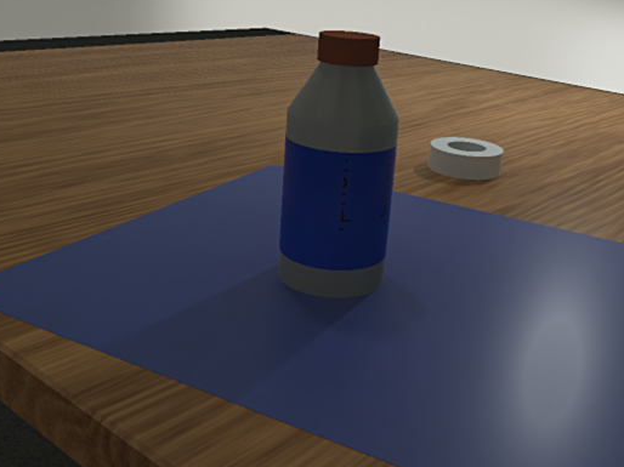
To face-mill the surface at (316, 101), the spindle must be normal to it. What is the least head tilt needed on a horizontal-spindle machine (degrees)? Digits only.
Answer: 31
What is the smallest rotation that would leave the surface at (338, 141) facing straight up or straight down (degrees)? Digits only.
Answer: 90
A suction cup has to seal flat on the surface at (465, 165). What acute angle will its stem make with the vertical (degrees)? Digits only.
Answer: 90
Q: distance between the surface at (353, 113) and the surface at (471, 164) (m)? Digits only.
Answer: 0.259
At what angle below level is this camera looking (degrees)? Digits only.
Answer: 21
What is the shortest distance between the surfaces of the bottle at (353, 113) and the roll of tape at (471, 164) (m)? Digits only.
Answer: 0.194
